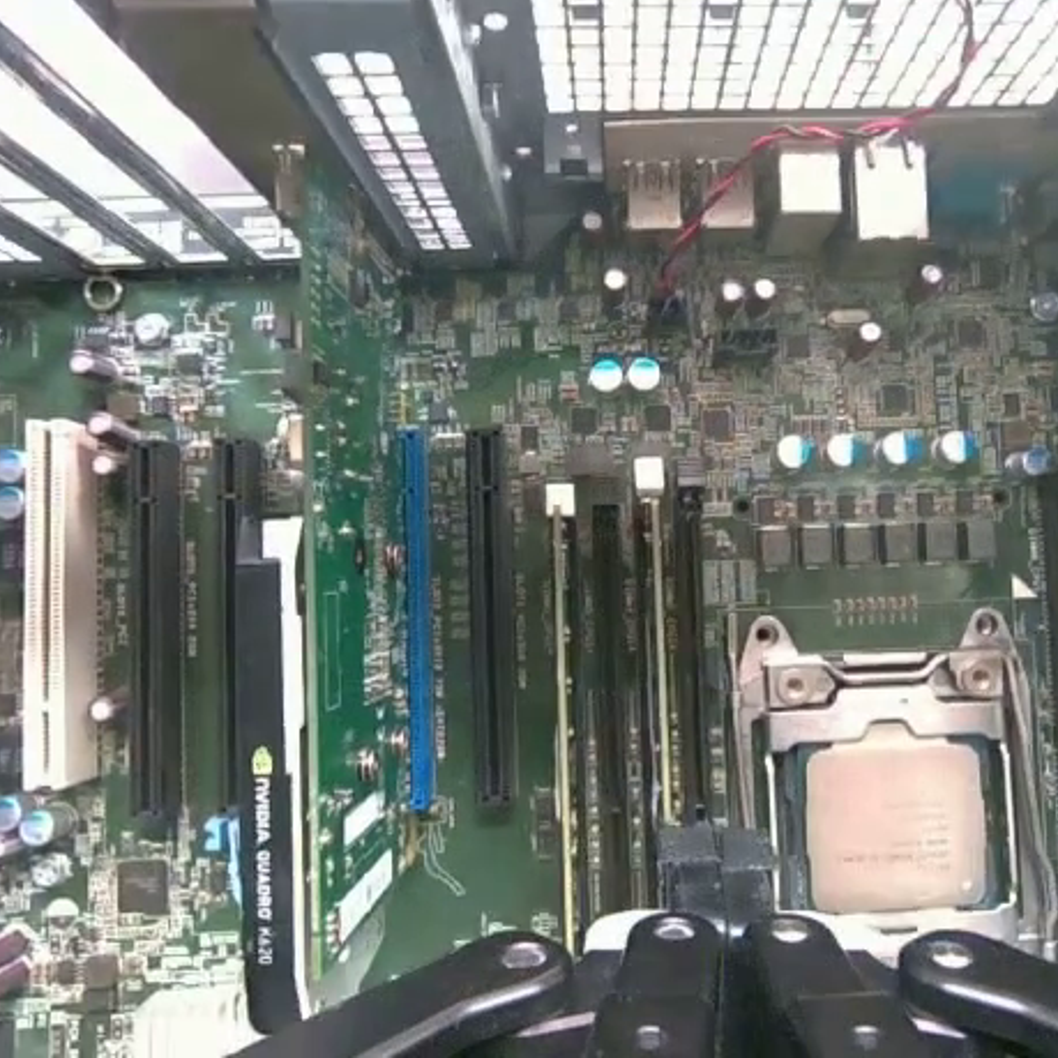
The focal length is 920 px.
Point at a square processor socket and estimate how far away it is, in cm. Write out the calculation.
Pixel: (897, 814)
Edge pixels: (889, 726), (901, 912)
Size in pixels = sqrt((901 - 889)**2 + (912 - 726)**2) = 186 px
Real size ~ 4.5 cm
Depth = focal length * real size / size in pixels = 920 * 4.5 / 186 = 22.3 cm
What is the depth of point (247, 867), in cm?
15.5
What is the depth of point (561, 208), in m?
0.230
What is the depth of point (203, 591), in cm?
22.4
